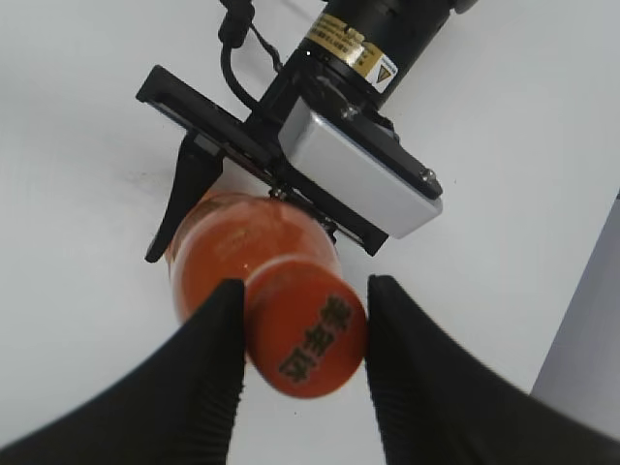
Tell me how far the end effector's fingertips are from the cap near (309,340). 11 mm
